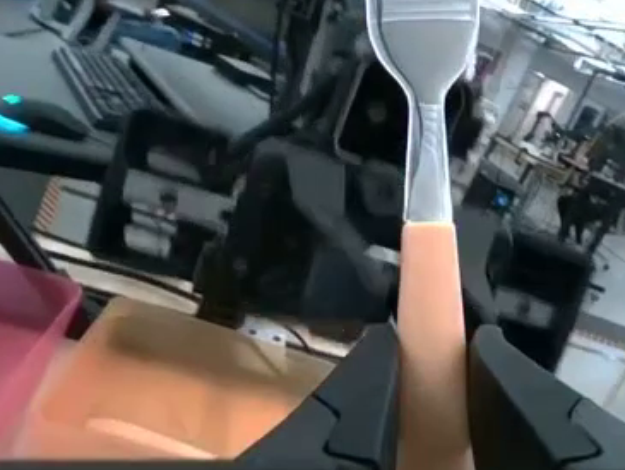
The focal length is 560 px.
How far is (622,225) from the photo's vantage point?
498.6 centimetres

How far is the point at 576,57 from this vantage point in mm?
5077

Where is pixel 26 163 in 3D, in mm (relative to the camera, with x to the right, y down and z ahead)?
(-402, -100, 839)

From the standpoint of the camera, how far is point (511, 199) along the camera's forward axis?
5.248 metres

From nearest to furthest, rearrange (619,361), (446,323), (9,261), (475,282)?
(446,323) → (475,282) → (9,261) → (619,361)

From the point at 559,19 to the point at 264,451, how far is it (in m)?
5.949

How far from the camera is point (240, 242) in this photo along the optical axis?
18.7 centimetres

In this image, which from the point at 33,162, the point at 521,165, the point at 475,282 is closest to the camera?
the point at 475,282

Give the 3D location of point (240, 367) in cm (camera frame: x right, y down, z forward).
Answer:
(-7.6, 14.4, 60.7)

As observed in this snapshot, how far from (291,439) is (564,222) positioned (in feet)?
18.014

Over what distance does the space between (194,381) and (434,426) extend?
0.537 m

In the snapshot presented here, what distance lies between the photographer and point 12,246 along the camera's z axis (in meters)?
0.548

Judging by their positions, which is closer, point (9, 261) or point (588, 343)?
point (9, 261)

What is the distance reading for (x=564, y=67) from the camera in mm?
5124

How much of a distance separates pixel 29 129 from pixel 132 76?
38.4 centimetres

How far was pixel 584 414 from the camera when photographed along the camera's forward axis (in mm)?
64

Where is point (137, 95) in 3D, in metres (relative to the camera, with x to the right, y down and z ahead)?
(-0.336, -0.271, 1.136)

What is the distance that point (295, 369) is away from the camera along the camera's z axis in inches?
24.33

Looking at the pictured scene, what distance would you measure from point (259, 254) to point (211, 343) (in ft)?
1.424

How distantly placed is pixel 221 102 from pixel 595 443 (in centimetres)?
114.6

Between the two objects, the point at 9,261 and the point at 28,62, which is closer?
the point at 9,261

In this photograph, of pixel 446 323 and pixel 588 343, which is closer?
pixel 446 323

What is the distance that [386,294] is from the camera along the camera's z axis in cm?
12.8
